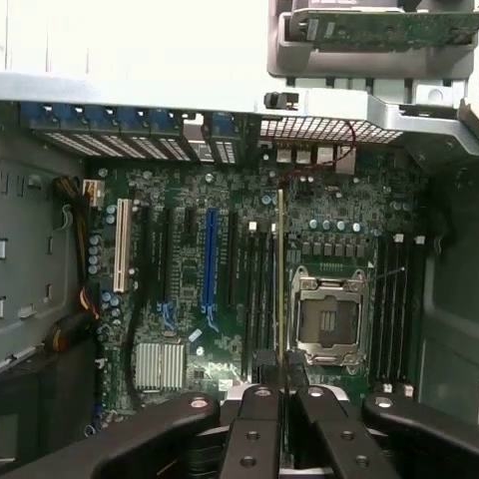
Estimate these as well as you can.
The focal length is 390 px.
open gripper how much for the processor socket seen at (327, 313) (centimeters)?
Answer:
approx. 7.2 cm
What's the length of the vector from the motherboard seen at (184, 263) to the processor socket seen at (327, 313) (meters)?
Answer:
approx. 0.146 m
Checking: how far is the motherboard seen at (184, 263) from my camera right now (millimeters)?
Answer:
approx. 375 mm
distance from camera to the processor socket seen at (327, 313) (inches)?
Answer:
approx. 14.9 in
